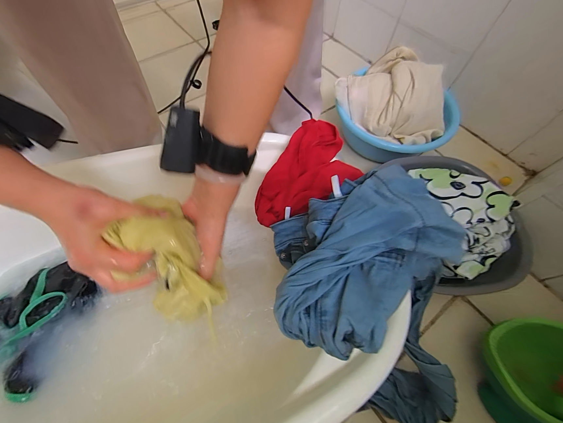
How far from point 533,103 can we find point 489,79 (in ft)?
0.77

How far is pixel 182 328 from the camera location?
16.79 inches

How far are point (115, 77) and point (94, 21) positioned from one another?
8.9cm

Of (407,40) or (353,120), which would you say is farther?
(407,40)

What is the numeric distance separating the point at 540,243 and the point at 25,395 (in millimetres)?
1001

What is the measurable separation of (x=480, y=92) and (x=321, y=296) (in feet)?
3.45

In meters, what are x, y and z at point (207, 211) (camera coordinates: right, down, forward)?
(-0.094, 0.000, 0.309)

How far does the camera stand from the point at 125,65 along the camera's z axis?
1.607ft

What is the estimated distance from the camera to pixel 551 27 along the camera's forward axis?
696 mm

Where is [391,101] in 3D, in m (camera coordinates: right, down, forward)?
(0.255, -0.256, 0.566)

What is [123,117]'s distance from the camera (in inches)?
20.28

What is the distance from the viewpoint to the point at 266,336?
1.402 ft

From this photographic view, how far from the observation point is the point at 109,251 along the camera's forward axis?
0.24 meters

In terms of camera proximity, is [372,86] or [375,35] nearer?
[372,86]

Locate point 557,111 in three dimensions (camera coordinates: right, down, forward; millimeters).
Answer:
(684, -247, 605)

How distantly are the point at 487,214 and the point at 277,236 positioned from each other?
1.175ft

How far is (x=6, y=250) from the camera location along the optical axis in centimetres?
43.2

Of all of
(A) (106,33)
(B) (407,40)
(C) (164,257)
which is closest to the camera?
(C) (164,257)

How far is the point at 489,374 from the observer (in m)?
0.43

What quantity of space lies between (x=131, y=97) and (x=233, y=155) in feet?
1.34

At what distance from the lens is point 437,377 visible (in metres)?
0.40

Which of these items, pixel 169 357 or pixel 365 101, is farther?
pixel 365 101

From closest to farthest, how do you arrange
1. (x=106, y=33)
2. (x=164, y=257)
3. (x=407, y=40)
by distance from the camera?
(x=164, y=257)
(x=106, y=33)
(x=407, y=40)
